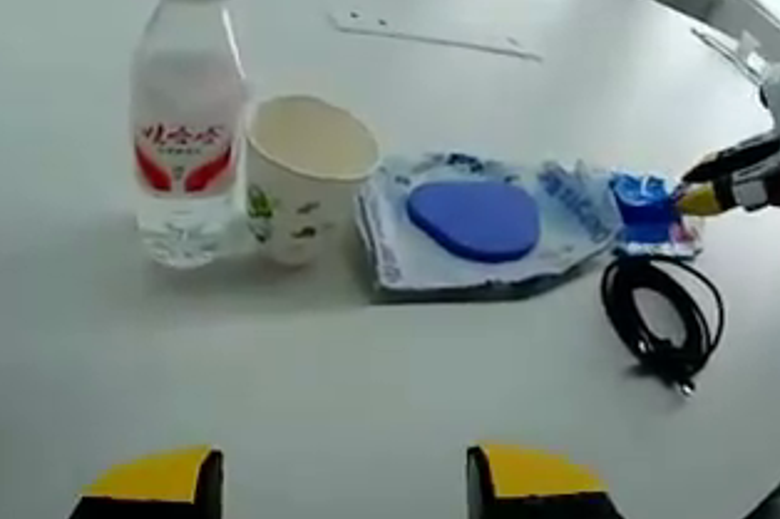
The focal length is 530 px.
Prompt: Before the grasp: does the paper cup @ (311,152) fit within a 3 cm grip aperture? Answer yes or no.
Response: No.

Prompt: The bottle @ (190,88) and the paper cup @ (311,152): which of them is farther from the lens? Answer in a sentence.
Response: It would be the paper cup.

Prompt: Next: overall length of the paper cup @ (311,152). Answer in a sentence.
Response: I make the paper cup @ (311,152) about 9.3 cm.

